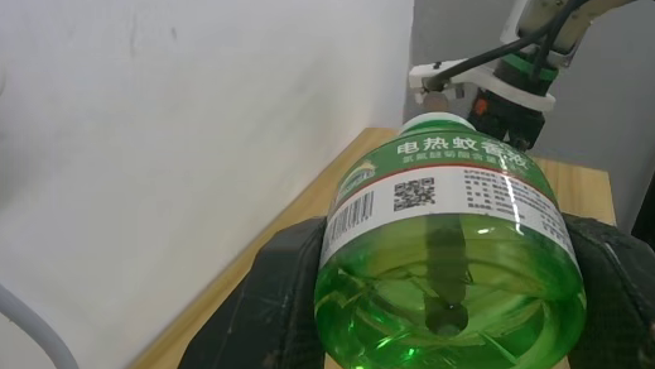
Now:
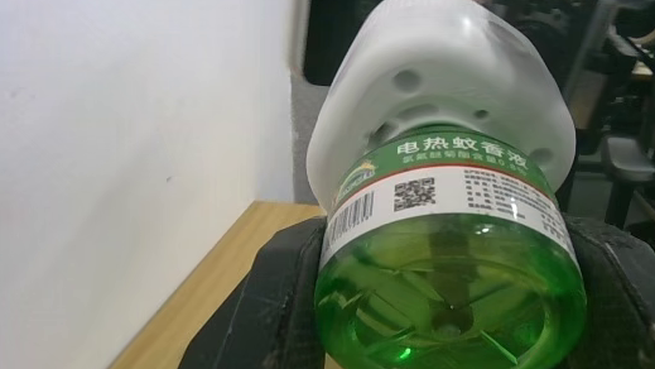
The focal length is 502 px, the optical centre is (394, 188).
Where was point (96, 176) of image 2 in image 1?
[250, 79]
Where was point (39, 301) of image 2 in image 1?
[202, 182]
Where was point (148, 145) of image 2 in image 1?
[291, 57]
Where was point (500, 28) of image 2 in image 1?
moved
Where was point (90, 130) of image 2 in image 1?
[249, 36]
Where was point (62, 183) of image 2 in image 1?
[225, 82]
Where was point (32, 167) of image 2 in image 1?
[205, 63]
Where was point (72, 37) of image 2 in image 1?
out of view
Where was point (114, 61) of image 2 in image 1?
out of view
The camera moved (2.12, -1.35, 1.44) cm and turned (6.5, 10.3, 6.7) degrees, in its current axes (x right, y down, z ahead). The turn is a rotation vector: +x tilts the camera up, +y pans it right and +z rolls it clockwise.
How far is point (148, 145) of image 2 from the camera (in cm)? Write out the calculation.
Same point in image 1: (291, 57)
Lens distortion: small
Without the rotation = (291, 57) rotated by (-6.5, -10.3, -6.7) degrees = (184, 129)
Shift in x = 184 - 148 = 36 px
Pixels from centre = 184 - 394 = -210 px
Depth = (focal length × move right - pixels from centre × move ahead) / shift = (502 × 2.12 - (-210) × 1.44) / 36 = (1064.24 - (-302.4)) / 36 = 1366.64 / 36 = 38.0 cm
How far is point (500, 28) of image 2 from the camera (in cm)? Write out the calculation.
Same point in image 1: it moved, so can't triangulate
Depth ≈ 10.5 cm
